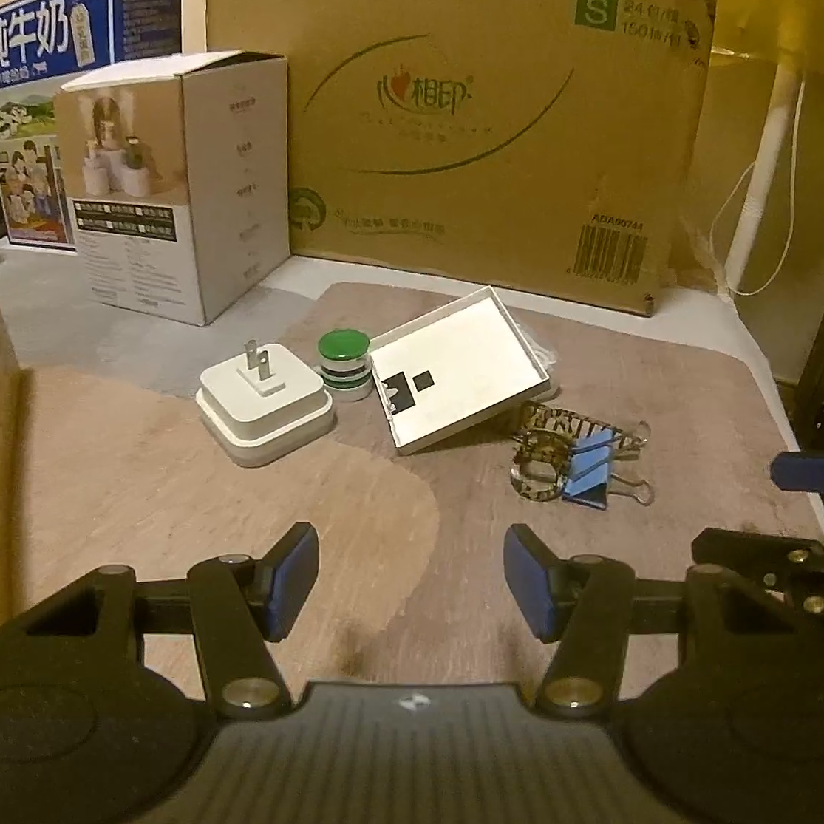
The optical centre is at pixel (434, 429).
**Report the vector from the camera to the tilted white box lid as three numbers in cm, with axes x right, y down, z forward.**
[2.6, -1.3, 30.7]

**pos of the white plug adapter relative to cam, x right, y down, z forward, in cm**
[-7.5, 0.3, 27.1]

